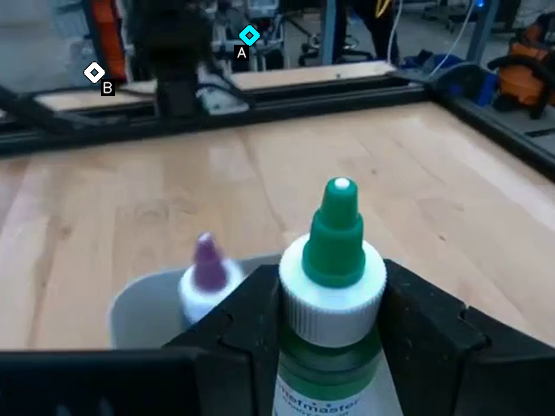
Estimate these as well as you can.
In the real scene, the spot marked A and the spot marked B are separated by 0.982 m, point to point.
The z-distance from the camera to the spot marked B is 2.234 m.
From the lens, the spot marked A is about 1.926 m away.
